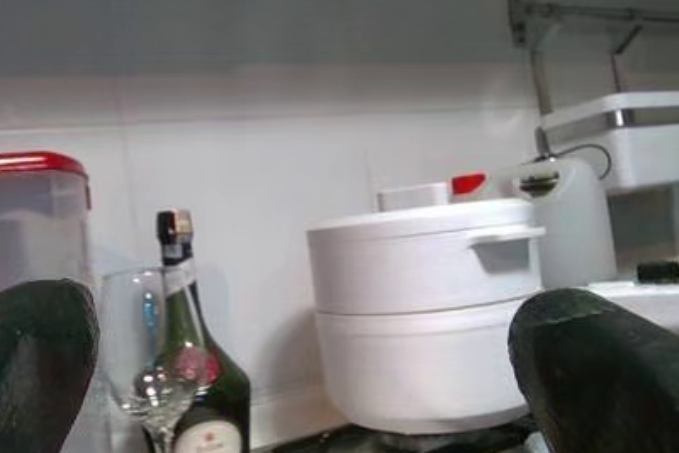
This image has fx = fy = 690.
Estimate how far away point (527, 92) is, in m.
0.945
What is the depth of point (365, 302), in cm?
53.7
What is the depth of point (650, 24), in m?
1.074
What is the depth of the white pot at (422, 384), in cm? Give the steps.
Actual size ≈ 9.1 cm
Edges: (418, 315), (426, 433)
Size in the image = sqrt((426 - 418)^2 + (433 - 315)^2) = 118 px
Distance = focal length * actual size / size in the image = 690 * 9.1 / 118 = 53.2 cm
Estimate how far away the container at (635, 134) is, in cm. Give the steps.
Actual size ≈ 12.2 cm
Edges: (629, 92), (643, 189)
Size in the image = sqrt((643 - 629)^2 + (189 - 92)^2) = 98 px
Distance = focal length * actual size / size in the image = 690 * 12.2 / 98 = 85.9 cm
